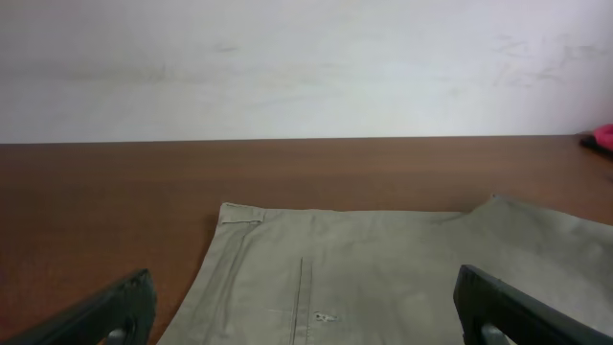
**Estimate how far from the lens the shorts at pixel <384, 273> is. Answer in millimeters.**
340 millimeters

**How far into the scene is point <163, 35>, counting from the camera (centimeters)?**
54.4 centimeters

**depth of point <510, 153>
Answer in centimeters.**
63.6 centimeters

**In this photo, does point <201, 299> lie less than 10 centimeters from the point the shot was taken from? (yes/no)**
no

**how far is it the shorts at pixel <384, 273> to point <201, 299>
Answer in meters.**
0.192 meters

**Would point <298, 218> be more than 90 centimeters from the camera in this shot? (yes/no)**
no

